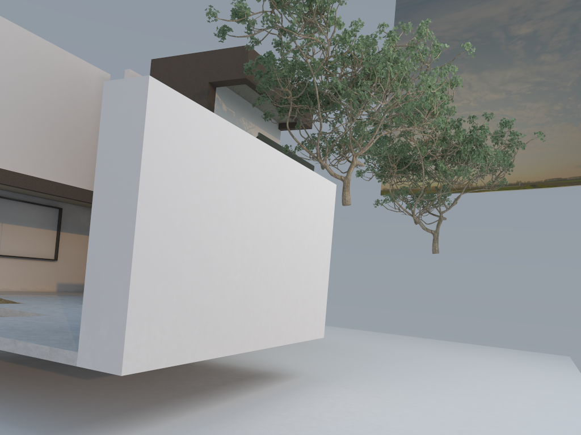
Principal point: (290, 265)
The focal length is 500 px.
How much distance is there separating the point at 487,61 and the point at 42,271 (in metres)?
17.8

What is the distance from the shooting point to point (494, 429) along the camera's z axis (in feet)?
18.5

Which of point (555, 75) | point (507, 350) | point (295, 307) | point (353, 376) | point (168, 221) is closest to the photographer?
point (168, 221)

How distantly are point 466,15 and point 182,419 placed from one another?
21.1m

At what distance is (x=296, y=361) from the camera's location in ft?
30.1

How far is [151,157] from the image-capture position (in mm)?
4009

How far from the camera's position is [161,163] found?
4.12 metres

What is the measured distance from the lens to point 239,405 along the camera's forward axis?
18.9 feet

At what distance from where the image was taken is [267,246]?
230 inches

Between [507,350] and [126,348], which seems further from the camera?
[507,350]

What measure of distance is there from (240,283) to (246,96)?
8402 mm

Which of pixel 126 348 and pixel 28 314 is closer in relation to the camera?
pixel 126 348

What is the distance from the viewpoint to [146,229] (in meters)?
4.02

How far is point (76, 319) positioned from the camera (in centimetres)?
632

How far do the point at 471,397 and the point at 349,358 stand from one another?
10.3 ft

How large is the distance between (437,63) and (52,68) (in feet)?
51.0

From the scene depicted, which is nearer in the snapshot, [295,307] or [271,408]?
[271,408]

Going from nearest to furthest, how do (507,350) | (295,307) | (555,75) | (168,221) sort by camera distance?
(168,221), (295,307), (507,350), (555,75)

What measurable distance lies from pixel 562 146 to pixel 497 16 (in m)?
6.13

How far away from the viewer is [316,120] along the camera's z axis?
10.6 meters

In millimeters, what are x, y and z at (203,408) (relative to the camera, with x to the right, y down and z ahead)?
(-953, 1577, 5480)

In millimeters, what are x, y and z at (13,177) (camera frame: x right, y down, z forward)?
(-4954, -1571, 8953)

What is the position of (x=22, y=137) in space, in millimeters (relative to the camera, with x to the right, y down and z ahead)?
(-5964, -2846, 11168)
